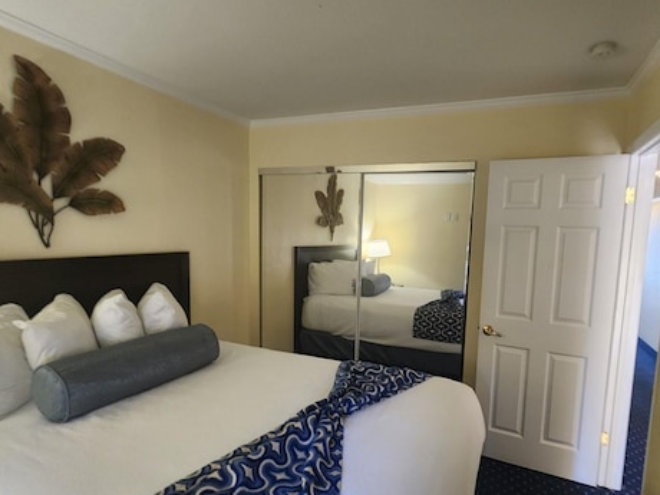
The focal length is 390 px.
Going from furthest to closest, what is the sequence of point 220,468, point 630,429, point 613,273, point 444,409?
point 630,429 > point 613,273 > point 444,409 > point 220,468

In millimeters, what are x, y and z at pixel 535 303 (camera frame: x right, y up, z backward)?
(1315, -360, -2369)

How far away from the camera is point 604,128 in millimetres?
2339

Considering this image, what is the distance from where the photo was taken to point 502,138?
2603 mm

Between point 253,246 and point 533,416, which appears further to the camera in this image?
point 253,246

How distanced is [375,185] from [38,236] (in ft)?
6.74

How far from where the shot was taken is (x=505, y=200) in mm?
2467

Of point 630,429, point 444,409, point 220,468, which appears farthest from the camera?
point 630,429

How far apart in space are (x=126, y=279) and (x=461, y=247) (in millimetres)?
2148

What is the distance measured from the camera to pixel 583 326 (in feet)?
7.33

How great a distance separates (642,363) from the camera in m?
4.36

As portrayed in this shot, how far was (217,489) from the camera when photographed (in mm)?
1066

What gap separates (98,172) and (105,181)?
2.7 inches

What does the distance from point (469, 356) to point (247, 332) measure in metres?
1.91

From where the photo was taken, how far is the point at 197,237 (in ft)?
9.68

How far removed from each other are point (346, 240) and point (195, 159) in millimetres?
1223

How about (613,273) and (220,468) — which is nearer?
(220,468)

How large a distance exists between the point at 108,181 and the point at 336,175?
1.52 m

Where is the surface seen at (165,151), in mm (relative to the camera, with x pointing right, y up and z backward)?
(-1047, 605, -2702)

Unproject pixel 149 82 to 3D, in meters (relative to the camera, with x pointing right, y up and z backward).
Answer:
(-1.08, 0.99, -2.59)

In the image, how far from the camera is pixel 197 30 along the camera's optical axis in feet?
6.48

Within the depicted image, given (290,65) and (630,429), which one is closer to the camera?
(290,65)

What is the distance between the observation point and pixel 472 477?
149 centimetres
